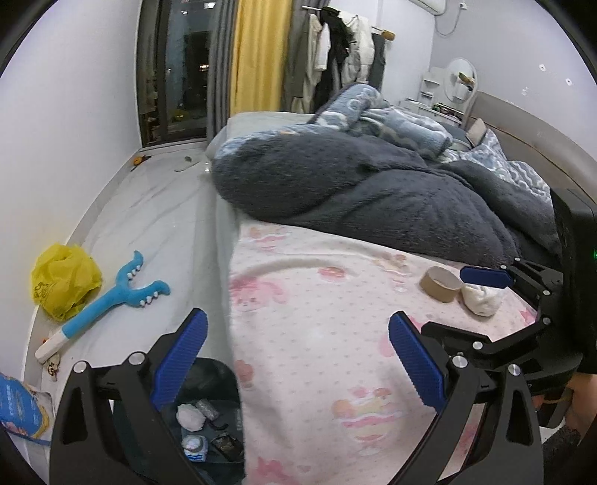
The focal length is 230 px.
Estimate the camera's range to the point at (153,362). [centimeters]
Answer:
That's 6.6 cm.
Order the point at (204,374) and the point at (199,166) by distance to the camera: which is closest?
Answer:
That's the point at (204,374).
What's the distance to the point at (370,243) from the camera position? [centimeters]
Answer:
About 29.8 cm.
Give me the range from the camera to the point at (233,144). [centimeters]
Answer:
It's 37.9 cm away.
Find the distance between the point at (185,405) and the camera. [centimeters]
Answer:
The point at (185,405) sits about 42.6 cm away.
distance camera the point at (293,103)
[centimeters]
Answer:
160.3 cm or so.
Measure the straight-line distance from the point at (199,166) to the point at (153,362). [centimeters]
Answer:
My estimate is 174.0 cm.
